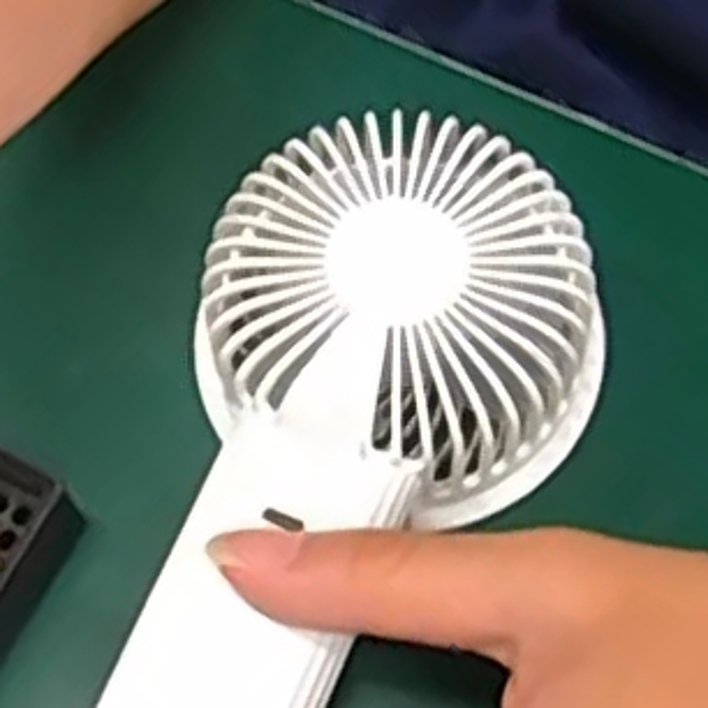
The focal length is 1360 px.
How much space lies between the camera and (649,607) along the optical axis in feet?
0.744

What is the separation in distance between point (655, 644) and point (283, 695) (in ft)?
0.234

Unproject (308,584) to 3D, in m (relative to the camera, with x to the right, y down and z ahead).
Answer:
(-0.008, 0.041, 0.242)

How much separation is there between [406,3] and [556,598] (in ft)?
0.766

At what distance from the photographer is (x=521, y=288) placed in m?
0.276

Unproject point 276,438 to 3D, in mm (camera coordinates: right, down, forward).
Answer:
(-15, 17, 267)

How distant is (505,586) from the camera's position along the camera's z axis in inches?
9.17

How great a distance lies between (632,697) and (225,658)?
80mm

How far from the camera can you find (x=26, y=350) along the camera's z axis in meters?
0.337

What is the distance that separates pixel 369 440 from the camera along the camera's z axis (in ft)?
0.869

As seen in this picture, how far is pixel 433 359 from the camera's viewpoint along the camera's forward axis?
26.9cm

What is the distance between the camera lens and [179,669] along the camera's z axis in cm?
25.5

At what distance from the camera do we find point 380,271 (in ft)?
0.895

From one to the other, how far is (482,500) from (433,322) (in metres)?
0.045

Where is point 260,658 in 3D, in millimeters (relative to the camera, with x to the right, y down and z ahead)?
(-18, 57, 255)

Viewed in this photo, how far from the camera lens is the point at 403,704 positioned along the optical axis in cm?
27.6

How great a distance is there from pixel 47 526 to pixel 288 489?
5.3 cm
